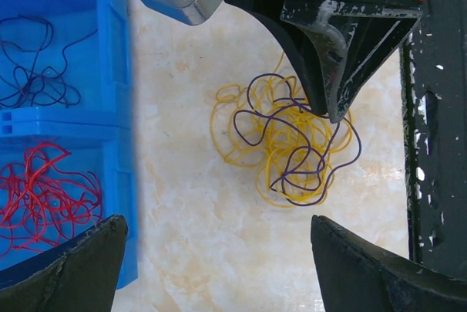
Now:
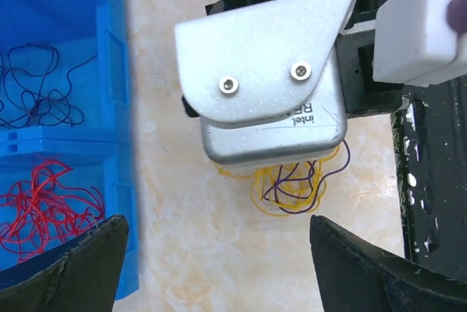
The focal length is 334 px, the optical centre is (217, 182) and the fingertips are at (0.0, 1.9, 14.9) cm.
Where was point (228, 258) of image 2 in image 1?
[230, 248]
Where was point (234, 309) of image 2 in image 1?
[235, 299]
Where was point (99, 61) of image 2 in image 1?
[99, 38]
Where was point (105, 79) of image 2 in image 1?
[105, 59]
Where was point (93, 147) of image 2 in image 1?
[93, 131]
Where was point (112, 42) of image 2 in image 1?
[113, 18]
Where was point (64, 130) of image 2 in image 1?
[63, 112]
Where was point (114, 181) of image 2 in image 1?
[114, 166]
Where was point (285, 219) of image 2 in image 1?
[290, 210]
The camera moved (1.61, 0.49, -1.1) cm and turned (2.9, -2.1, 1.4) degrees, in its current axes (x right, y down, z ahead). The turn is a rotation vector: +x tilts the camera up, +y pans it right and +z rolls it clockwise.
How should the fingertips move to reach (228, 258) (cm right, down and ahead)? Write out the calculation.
Match in image 1: (230, 248)
Lens distortion: small
With the camera's turn undone = (230, 248) rotated by (-2.9, 2.1, -1.4) degrees = (244, 265)
Shift in x = 244 - 228 = 16 px
Pixels from centre = 244 - 217 = 27 px
Depth = (focal length × move right - pixels from centre × move ahead) / shift = (334 × 1.61 - 27 × (-1.1)) / 16 = (537.74 - (-29.7)) / 16 = 567.44 / 16 = 35.5 cm
Right of the camera = (x - centre x) × depth / focal length = (228 - 217) × 35.5 / 334 = 1.2 cm
Down from the camera = (y - centre y) × depth / focal length = (258 - 182) × 35.5 / 334 = 8.1 cm
Offset = (right, down, depth) - fingertips = (1.2, 8.1, 35.5) - (0.0, 1.9, 14.9) = (1.2, 6.2, 20.6) cm
Between the fingers? no
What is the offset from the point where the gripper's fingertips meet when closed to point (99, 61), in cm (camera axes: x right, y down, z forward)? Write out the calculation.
Match in image 1: (99, 38)
Lens distortion: small
With the camera's turn undone = (99, 38) rotated by (-2.9, 2.1, -1.4) degrees = (112, 62)
Shift in x = 112 - 99 = 13 px
Pixels from centre = 112 - 217 = -105 px
Depth = (focal length × move right - pixels from centre × move ahead) / shift = (334 × 1.61 - (-105) × (-1.1)) / 13 = (537.74 - 115.5) / 13 = 422.24 / 13 = 32.5 cm
Right of the camera = (x - centre x) × depth / focal length = (99 - 217) × 32.5 / 334 = -11.5 cm
Down from the camera = (y - centre y) × depth / focal length = (61 - 182) × 32.5 / 334 = -11.8 cm
Offset = (right, down, depth) - fingertips = (-11.5, -11.8, 32.5) - (0.0, 1.9, 14.9) = (-11.5, -13.7, 17.6) cm
Between the fingers? no
